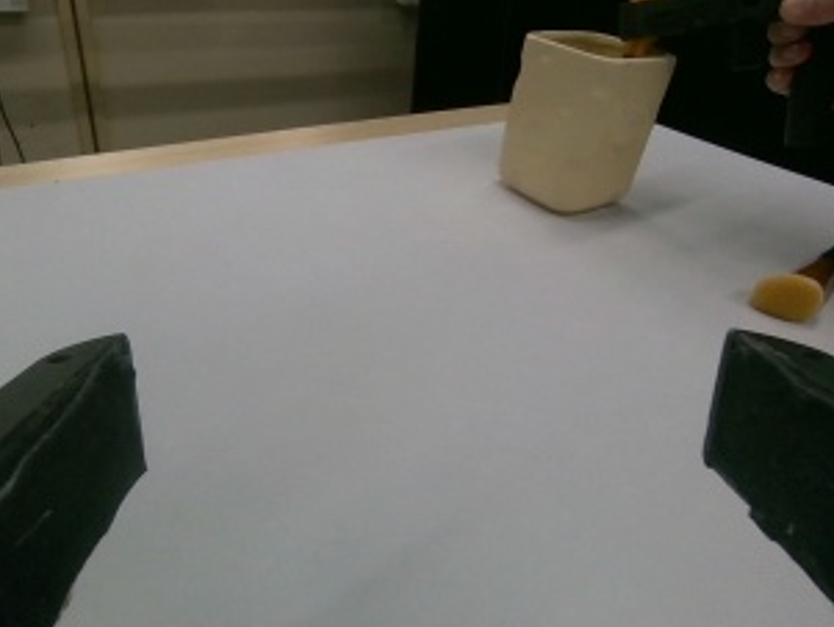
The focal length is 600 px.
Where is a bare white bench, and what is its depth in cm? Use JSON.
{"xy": [331, 317], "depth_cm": 30.4}
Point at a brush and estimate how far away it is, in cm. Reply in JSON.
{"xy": [810, 278], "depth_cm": 34.1}
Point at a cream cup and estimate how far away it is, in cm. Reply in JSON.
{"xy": [583, 126], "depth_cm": 39.5}
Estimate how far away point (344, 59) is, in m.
1.741
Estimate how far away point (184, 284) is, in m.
0.317
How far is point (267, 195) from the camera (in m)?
0.416
